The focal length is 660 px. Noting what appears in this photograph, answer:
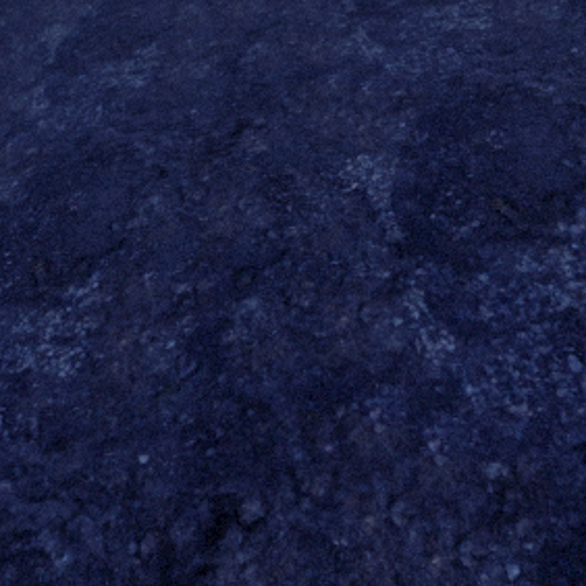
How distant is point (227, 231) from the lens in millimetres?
4791

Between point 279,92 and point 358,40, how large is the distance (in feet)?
3.41

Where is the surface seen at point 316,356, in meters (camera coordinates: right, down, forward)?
(0.13, 0.35, 3.99)

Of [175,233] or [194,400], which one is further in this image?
[175,233]

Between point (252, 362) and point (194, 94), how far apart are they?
3.13 m

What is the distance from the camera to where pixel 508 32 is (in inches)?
231

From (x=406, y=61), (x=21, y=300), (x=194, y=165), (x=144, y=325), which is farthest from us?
(x=406, y=61)

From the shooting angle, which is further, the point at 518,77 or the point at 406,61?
the point at 406,61

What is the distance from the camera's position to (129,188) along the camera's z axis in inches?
209

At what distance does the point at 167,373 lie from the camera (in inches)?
161

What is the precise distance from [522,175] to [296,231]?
1.64 m

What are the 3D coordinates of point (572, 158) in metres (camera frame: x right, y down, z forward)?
(1.97, -0.97, 4.70)

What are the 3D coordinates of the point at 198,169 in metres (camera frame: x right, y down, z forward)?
(-0.78, -1.03, 5.31)

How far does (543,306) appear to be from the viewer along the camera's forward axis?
3962mm

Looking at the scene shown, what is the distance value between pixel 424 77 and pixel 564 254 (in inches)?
88.0

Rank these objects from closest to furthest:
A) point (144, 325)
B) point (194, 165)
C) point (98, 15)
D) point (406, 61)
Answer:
point (144, 325) < point (194, 165) < point (406, 61) < point (98, 15)

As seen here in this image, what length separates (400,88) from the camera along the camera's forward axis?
5.58m

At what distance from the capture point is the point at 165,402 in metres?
3.96

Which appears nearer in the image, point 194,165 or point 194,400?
point 194,400

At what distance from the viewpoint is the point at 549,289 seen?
4.03 m

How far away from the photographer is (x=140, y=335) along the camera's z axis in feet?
14.1

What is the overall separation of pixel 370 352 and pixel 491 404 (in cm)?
71

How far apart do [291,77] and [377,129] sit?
119 cm
